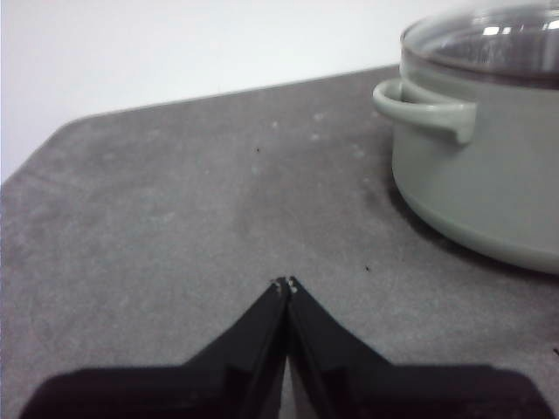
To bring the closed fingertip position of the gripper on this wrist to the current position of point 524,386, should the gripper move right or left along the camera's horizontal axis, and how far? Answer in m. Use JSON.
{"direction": "right", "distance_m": 0.032}

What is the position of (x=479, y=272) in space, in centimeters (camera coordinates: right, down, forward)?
(13.7, 4.5, 28.4)

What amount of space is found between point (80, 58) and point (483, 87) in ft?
2.239

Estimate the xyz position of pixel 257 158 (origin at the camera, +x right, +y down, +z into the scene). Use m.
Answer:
(-0.036, -0.064, 0.488)

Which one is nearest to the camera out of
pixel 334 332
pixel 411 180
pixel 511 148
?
pixel 334 332

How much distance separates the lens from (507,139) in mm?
221

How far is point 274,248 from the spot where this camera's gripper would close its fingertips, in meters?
0.206

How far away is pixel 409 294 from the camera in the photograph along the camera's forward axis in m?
0.276

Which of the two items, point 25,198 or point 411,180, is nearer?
point 411,180

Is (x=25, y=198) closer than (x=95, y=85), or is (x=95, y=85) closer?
(x=25, y=198)

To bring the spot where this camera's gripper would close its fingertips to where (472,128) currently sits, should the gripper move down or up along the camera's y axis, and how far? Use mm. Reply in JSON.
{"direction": "up", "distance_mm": 74}

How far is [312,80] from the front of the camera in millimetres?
733

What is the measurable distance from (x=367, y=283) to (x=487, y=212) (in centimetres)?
9.4

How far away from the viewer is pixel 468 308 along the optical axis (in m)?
0.260

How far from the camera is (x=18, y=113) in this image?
709 millimetres

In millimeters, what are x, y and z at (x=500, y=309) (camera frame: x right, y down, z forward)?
(137, 64, 255)

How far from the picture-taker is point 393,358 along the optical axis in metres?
0.238

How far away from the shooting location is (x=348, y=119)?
553 mm

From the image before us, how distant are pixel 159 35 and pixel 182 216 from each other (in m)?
0.434

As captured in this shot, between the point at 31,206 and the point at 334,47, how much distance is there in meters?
0.557

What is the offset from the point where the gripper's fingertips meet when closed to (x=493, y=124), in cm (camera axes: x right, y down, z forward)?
(11.6, -7.5, 9.0)

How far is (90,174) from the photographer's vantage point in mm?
521

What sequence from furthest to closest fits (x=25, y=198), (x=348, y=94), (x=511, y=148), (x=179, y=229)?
1. (x=348, y=94)
2. (x=25, y=198)
3. (x=179, y=229)
4. (x=511, y=148)

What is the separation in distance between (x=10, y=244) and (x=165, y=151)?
0.715 feet

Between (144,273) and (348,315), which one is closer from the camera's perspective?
(348,315)

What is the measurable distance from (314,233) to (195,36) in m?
0.507

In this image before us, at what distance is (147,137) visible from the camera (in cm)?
60.7
